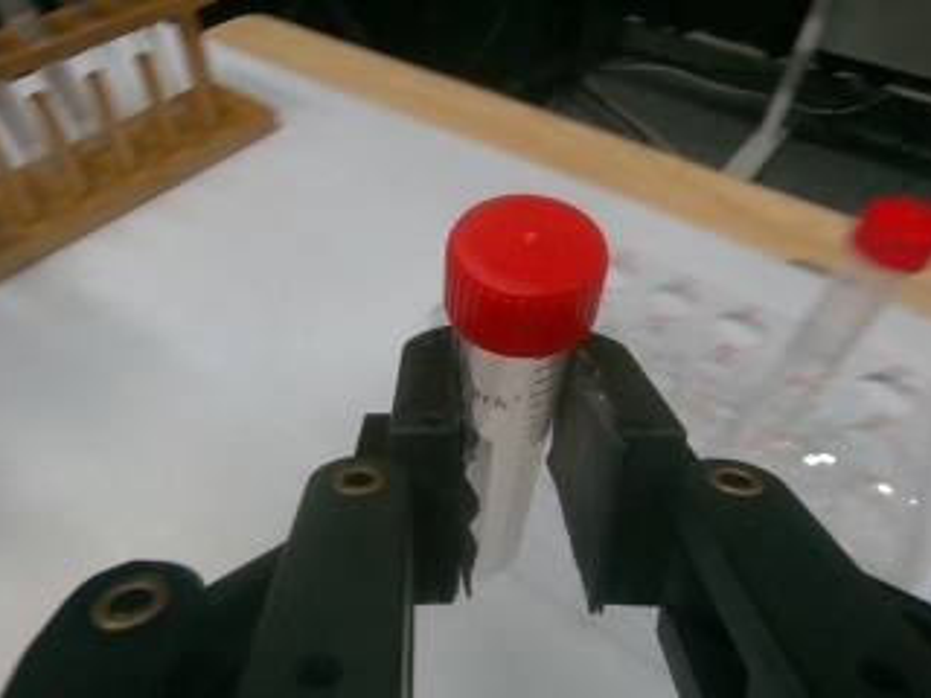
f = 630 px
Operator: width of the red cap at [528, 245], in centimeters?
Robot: 1.8 centimeters
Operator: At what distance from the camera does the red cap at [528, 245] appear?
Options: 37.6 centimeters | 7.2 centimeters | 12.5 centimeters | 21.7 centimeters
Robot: 7.2 centimeters
